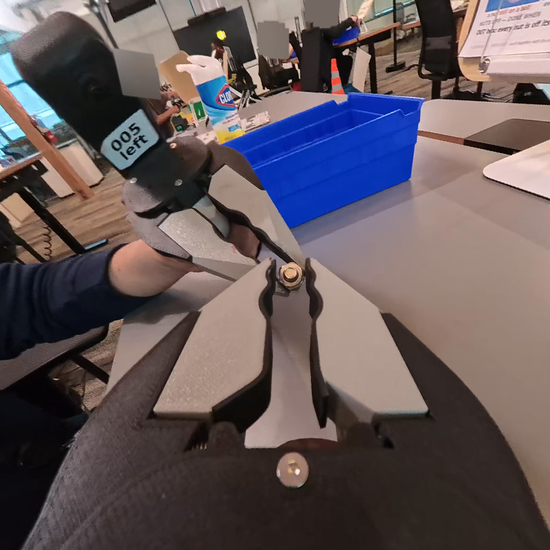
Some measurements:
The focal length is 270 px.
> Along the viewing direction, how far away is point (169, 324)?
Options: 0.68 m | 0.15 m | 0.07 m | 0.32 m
0.32 m
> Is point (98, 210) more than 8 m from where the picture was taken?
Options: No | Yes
No
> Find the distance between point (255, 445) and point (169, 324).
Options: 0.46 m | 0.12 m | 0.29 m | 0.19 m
0.19 m
